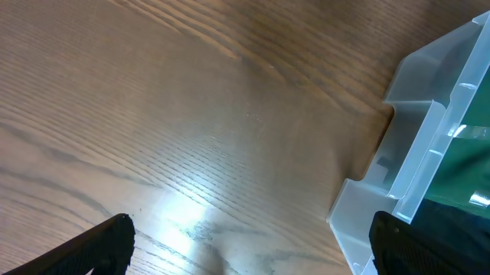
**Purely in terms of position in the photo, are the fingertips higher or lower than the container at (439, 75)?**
Lower.

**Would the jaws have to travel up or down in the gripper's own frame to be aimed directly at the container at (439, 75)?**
Up.

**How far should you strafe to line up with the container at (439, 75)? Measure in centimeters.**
Right: 19.0 centimeters.

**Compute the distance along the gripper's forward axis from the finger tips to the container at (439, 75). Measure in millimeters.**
About 174 millimeters.

